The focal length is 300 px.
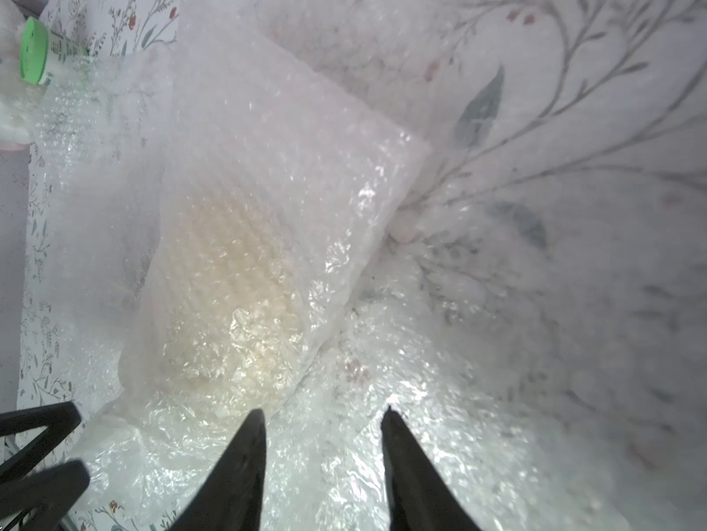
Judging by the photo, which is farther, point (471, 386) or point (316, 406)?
point (316, 406)

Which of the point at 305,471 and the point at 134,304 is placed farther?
the point at 134,304

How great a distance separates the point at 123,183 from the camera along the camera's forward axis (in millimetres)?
287

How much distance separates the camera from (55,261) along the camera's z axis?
15.37 inches

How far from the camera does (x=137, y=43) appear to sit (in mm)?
284

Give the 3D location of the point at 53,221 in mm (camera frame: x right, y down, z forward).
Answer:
(-452, -62, 399)

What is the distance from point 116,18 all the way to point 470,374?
48.2 centimetres

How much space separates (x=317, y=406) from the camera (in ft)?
0.54

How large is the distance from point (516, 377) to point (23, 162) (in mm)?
851

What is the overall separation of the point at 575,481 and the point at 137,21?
1.526ft

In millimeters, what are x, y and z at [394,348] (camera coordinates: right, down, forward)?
(19, 37, 144)

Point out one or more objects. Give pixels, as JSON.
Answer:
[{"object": "pale disc", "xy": [223, 285]}]

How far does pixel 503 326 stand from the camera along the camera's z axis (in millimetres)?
123

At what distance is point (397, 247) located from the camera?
144 millimetres

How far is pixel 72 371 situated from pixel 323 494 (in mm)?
391

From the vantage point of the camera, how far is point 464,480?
0.13 meters

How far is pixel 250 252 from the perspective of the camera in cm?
16.4

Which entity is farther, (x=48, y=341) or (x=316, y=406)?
(x=48, y=341)
